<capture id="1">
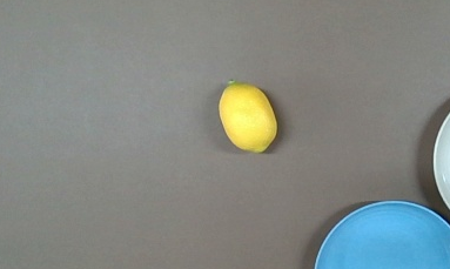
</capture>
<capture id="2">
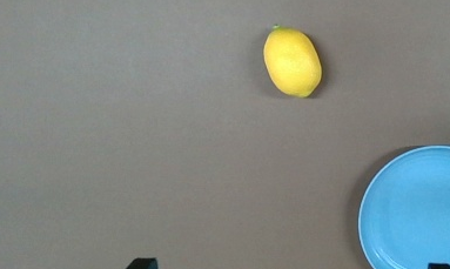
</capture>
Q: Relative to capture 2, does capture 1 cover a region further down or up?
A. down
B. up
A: B. up
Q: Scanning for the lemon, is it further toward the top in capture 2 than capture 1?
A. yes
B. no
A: A. yes
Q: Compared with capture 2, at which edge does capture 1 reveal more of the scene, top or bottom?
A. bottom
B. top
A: B. top
